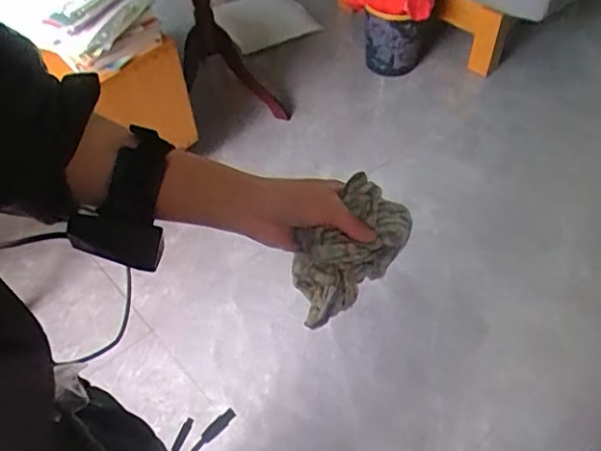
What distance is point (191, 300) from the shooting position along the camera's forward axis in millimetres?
1478

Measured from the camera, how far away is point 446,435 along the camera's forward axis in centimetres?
121.6

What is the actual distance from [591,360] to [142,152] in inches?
49.53

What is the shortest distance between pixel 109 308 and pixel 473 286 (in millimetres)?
950

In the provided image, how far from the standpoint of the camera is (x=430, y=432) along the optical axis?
48.08 inches

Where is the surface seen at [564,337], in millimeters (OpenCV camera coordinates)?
(640, 272, 1386)

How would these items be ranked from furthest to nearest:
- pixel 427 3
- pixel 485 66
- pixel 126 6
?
1. pixel 485 66
2. pixel 427 3
3. pixel 126 6

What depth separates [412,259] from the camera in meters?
1.48

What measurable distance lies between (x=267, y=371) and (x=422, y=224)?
1.884 ft

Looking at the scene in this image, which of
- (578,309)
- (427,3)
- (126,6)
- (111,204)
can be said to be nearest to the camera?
(111,204)

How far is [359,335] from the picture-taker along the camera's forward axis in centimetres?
135.6

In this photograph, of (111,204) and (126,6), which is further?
(126,6)

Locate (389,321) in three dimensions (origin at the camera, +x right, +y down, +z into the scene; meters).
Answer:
(0.217, 0.233, 1.392)

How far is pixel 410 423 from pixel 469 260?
1.589 feet

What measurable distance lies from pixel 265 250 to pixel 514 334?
0.65 meters

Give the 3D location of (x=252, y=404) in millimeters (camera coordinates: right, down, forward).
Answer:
(-108, 404, 1295)

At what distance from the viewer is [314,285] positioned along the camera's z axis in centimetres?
49.9

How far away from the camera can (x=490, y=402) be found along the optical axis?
1264 millimetres

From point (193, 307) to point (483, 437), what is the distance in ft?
2.46

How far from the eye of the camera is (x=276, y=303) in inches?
57.38

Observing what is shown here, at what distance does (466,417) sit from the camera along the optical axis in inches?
48.49

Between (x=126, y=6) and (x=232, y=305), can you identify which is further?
(x=232, y=305)

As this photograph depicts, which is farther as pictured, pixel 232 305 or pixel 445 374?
pixel 232 305
